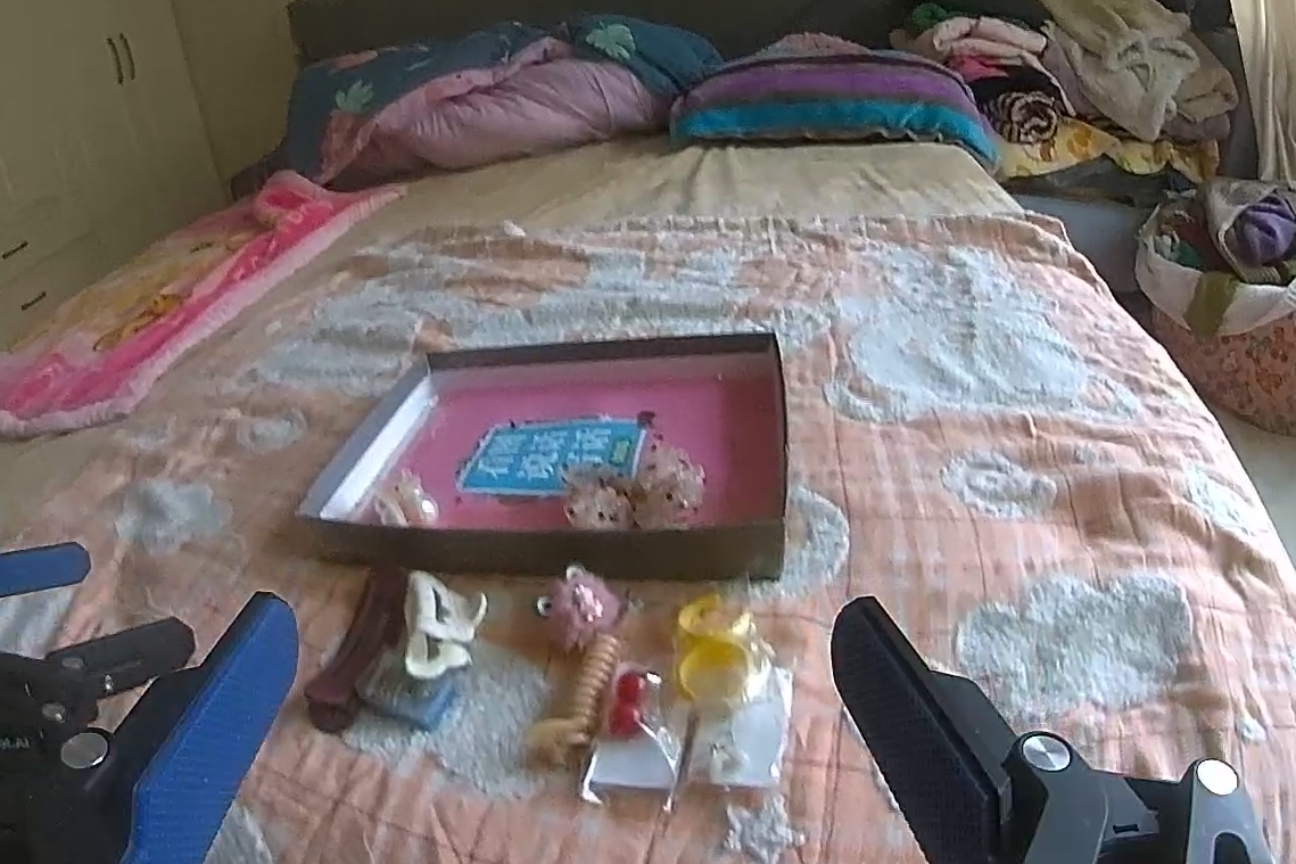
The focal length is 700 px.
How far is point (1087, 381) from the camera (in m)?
0.438
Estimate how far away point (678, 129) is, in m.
1.273
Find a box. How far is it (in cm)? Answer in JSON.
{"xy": [712, 394], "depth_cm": 52.8}
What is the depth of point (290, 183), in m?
1.433
